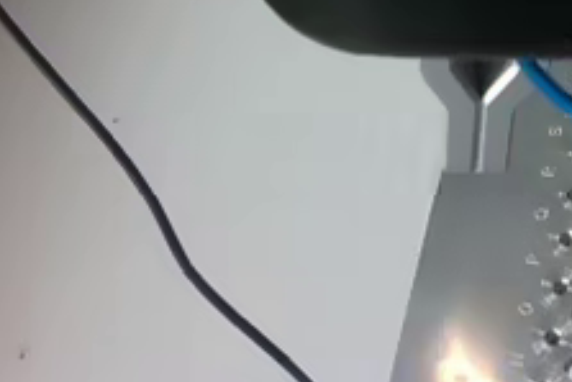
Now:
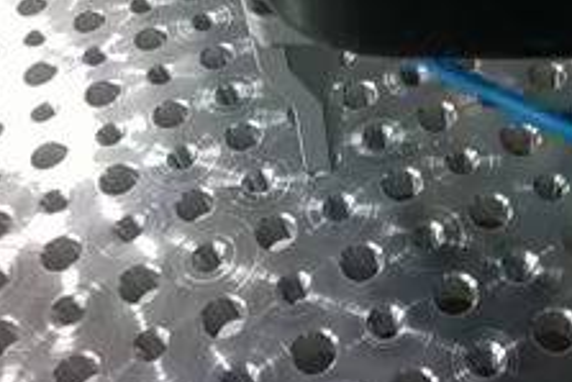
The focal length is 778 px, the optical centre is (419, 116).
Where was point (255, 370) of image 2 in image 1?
out of view
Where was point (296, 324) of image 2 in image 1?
out of view
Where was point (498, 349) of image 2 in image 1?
out of view
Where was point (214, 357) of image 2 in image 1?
out of view
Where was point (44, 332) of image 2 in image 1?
out of view
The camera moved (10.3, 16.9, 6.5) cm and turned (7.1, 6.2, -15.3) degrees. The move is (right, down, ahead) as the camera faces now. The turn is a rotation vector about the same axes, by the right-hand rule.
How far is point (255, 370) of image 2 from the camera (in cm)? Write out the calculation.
Same point in image 1: out of view, so can't triangulate
Depth ≈ 14.5 cm
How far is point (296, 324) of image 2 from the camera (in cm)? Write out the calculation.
Same point in image 1: out of view, so can't triangulate
Depth ≈ 15.0 cm
